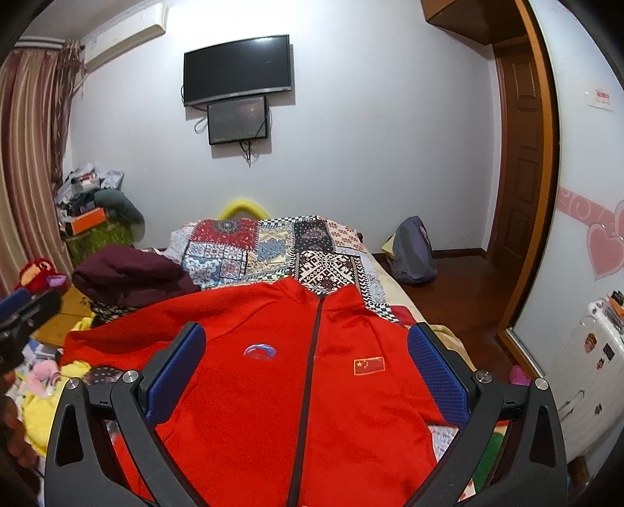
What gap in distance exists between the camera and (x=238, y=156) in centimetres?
145.4

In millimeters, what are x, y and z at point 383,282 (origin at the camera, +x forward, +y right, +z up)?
(711, 244, -75)

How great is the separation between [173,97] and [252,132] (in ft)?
2.265

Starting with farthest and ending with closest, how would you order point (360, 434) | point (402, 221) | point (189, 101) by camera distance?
point (402, 221)
point (189, 101)
point (360, 434)

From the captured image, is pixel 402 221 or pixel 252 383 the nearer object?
pixel 252 383

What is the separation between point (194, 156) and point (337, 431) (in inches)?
66.83

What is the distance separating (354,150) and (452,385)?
1610mm

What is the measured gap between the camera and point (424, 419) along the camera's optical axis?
10.60 inches

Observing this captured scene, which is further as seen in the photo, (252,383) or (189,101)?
(189,101)

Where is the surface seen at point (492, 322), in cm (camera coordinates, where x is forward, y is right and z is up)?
(107.0, 112.1, -38.4)

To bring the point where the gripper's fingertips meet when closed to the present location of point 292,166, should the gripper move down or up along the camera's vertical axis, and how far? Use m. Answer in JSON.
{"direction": "up", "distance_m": 0.637}

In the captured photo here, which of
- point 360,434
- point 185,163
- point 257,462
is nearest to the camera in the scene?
point 257,462

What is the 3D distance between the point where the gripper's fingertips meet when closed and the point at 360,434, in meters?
0.250

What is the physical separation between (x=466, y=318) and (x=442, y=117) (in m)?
1.398

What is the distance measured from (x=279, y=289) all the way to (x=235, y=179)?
1204 mm

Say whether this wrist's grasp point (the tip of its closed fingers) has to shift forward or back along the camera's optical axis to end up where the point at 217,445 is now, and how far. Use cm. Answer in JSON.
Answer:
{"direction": "forward", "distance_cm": 9.7}

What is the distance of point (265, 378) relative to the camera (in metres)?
0.363

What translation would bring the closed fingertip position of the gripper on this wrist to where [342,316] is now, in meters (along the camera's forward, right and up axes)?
(0.392, 0.084, -0.093)

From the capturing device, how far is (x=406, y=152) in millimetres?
1458

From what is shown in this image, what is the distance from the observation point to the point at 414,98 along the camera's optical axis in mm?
1274

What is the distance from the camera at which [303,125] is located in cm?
137.8

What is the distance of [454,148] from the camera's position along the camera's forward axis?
4.683 ft

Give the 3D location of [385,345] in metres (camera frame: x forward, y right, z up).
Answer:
(0.441, 0.163, -0.175)

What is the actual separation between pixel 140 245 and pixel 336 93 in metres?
1.900

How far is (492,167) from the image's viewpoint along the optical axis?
1474 millimetres

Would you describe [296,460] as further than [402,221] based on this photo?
No

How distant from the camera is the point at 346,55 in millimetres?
1144
